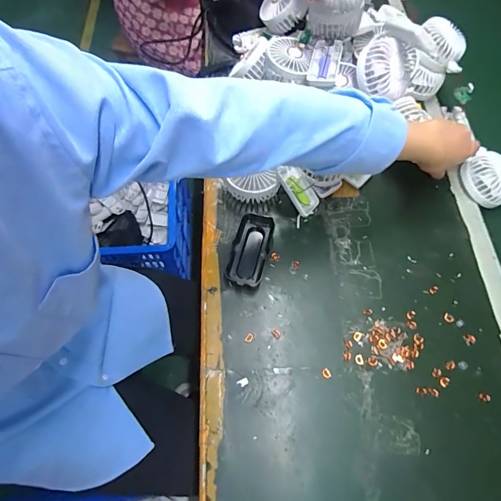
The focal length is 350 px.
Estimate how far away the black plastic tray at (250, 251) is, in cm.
50.8
